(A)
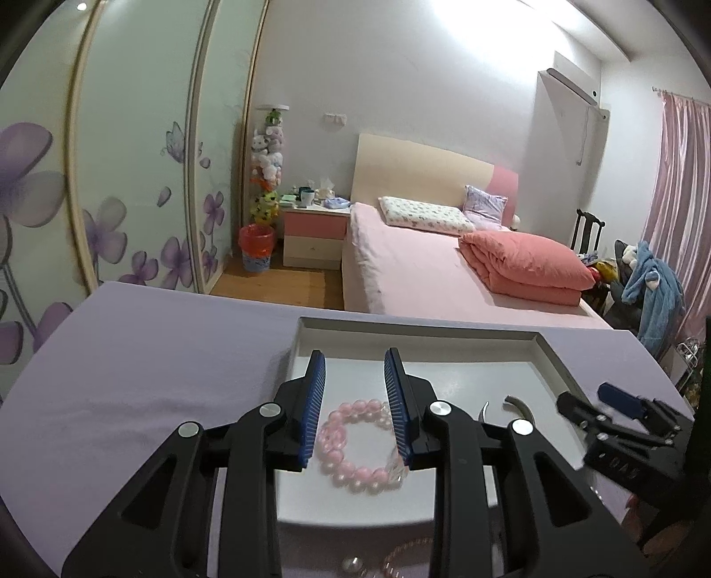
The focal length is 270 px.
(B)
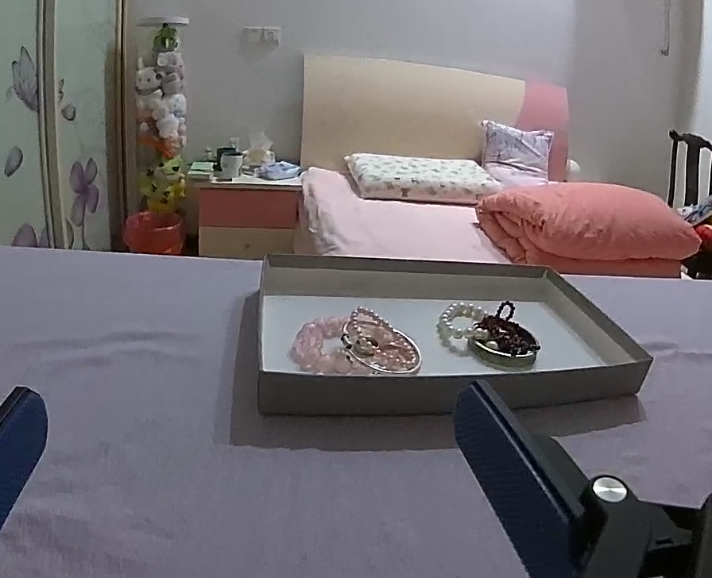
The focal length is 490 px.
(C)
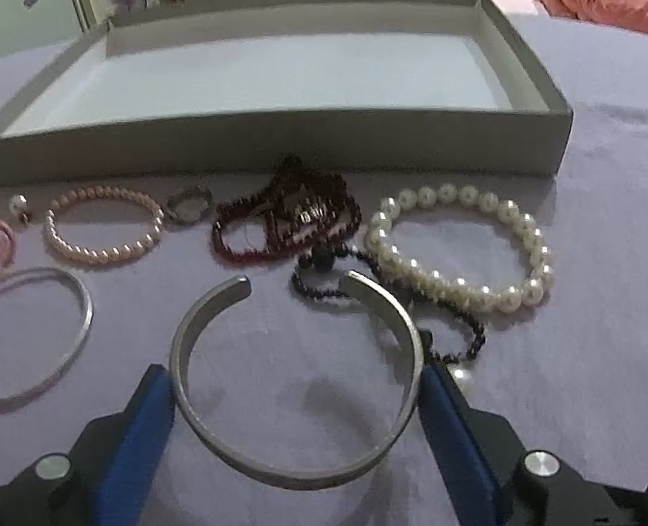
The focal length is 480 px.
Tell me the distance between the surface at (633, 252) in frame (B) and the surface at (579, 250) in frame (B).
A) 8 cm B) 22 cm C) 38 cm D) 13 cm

B

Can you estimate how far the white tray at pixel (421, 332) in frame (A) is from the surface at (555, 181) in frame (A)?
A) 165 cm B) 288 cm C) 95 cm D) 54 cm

B

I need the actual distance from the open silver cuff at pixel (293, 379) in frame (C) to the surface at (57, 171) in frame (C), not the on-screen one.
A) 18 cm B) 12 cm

A

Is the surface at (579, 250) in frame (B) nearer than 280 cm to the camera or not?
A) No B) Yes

B

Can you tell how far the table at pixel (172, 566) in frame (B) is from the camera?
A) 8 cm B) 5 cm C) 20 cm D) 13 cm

C

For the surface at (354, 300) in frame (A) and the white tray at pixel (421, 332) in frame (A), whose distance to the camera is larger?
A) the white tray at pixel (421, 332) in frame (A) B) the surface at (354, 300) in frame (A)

B

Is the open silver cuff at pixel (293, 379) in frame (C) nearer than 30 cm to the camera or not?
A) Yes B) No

A

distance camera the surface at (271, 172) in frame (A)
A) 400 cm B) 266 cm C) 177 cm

C

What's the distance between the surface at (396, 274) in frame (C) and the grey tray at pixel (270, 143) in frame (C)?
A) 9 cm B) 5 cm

A

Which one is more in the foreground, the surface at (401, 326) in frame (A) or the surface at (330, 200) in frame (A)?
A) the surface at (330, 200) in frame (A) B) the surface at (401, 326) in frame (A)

B

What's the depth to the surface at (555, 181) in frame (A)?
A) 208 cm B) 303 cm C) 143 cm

A

